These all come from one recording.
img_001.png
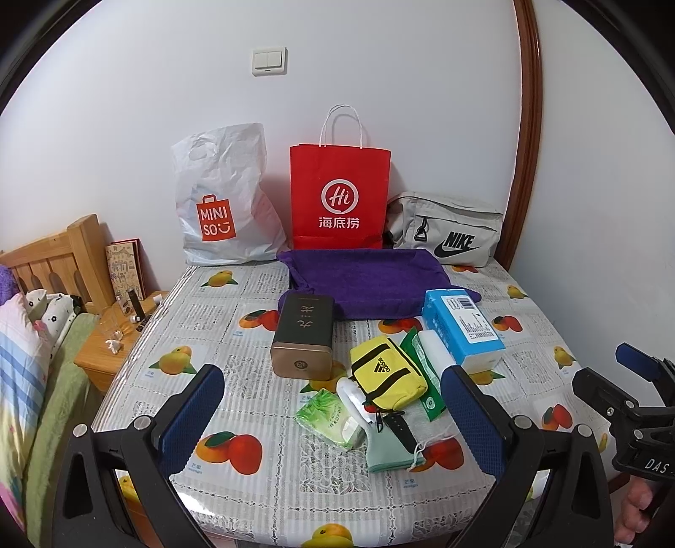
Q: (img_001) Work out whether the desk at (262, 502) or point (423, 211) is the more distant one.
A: point (423, 211)
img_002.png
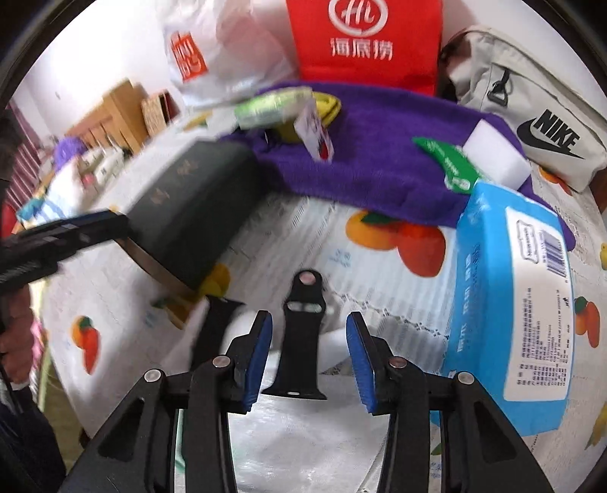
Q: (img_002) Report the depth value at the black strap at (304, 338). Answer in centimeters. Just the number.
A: 13.5
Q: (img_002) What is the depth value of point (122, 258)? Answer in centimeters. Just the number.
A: 20.4
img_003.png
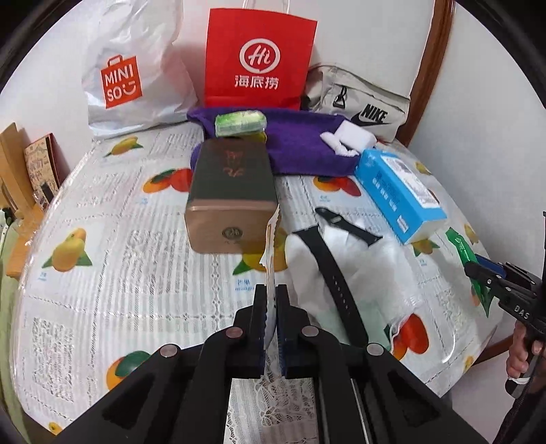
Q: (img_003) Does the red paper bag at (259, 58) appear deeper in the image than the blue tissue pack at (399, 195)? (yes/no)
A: Yes
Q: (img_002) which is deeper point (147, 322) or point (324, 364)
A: point (147, 322)
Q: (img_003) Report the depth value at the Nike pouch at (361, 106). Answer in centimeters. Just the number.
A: 42.5
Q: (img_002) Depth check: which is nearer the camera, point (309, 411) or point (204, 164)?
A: point (309, 411)
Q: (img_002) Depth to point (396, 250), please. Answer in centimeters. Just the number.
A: 17.1
